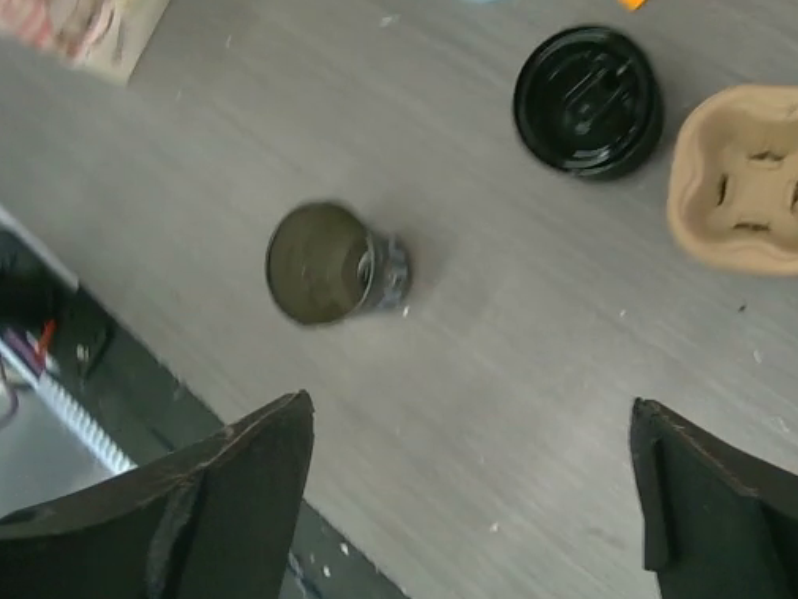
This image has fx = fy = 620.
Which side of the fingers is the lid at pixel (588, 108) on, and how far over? Right: 0.071 meters.
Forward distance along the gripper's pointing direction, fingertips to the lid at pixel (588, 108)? Approximately 0.283 meters.
